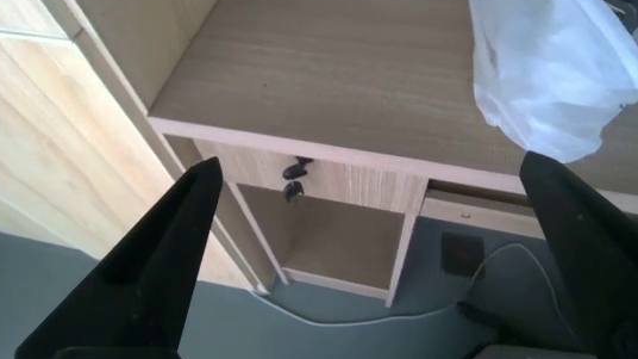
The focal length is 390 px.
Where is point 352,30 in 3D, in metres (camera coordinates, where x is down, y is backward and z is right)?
(-0.190, -0.499, 0.044)

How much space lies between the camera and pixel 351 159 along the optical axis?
412 millimetres

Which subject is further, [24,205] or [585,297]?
[24,205]

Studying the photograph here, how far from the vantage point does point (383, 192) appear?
0.485m

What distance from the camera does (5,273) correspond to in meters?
1.168

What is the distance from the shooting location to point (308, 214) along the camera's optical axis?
1023 millimetres

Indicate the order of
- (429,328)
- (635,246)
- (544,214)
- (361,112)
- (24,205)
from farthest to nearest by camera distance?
(429,328)
(24,205)
(361,112)
(544,214)
(635,246)

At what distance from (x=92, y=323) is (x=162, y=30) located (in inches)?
17.22

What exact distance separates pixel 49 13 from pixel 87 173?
11.98 inches

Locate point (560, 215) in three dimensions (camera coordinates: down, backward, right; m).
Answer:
(0.010, -0.105, 0.067)

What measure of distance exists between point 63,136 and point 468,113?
48.7 centimetres

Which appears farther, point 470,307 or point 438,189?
point 470,307

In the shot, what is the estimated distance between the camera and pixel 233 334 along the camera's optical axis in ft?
3.278

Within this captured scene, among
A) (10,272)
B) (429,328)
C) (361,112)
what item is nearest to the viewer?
(361,112)

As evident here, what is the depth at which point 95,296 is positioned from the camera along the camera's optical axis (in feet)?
0.257

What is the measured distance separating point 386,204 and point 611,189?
9.64 inches

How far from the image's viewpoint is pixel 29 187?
0.678 metres

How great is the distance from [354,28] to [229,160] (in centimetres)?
23.5

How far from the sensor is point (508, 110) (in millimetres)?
350

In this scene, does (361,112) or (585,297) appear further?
(361,112)

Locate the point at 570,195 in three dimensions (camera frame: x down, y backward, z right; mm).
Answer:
(4, -102, 68)

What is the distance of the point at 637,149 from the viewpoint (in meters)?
0.376

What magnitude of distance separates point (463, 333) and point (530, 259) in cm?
28.5
